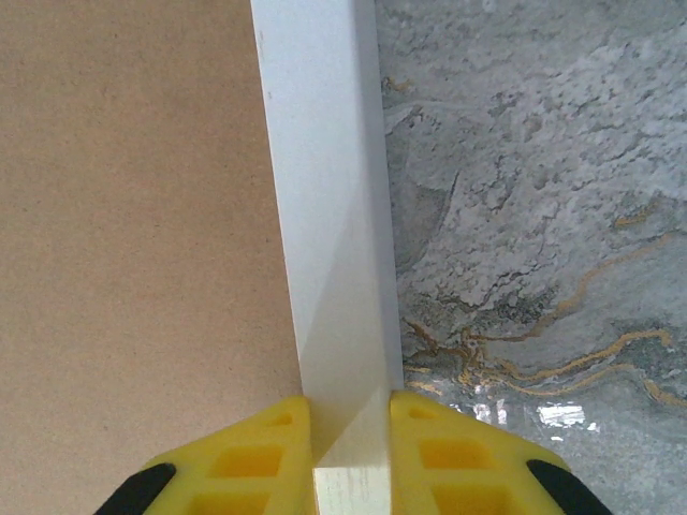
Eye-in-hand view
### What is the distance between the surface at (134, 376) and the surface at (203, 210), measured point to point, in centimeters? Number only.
5.9

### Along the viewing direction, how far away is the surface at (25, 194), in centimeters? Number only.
12.3

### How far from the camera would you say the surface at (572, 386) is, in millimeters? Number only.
100

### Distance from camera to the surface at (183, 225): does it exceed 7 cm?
Yes

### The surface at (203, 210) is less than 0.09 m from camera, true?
No

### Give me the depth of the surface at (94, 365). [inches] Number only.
5.2

